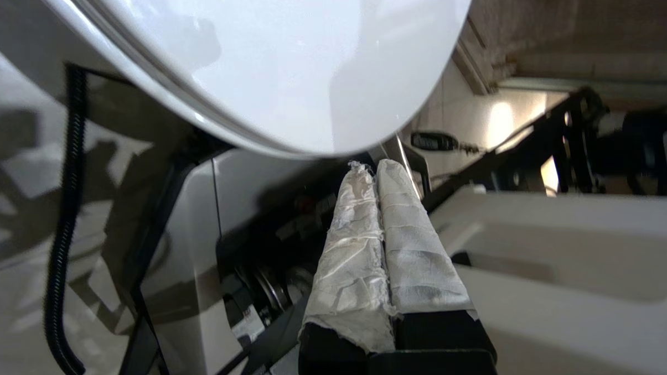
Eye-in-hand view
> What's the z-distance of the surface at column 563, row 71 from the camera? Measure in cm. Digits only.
107.4
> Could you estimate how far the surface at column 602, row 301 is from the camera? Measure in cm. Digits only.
17.6
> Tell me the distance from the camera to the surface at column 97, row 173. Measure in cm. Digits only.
58.0
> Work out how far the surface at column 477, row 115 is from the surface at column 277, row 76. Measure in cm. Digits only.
122.3
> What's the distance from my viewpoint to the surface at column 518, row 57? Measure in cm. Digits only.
120.8
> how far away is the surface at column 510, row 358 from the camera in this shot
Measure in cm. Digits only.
18.5
